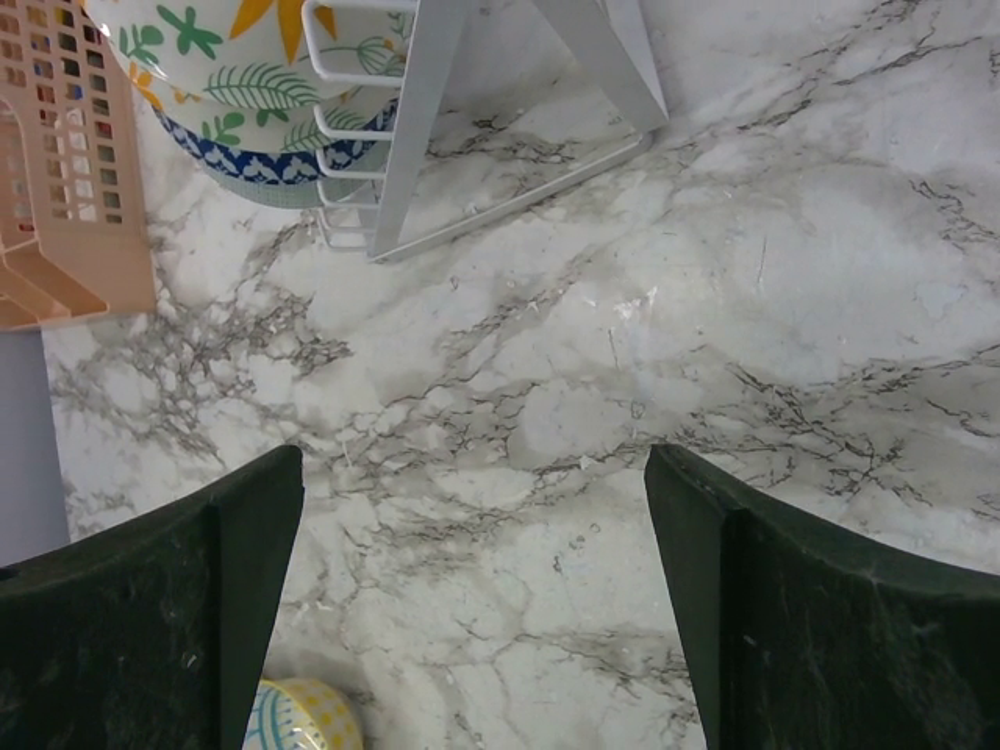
**Question:** left/right distance from the fingertips to the cream floral bowl at pixel (238, 53)
Give it in centimeters. No need to be exact. Digits only. Positive means right.
**Answer:** -8

**Question:** Which direction and how far sideways to align the fingertips with the yellow sun-print bowl at pixel (307, 702), in centimeters? No need to be exact. Digits only. Use signs: + is right.
**Answer:** -13

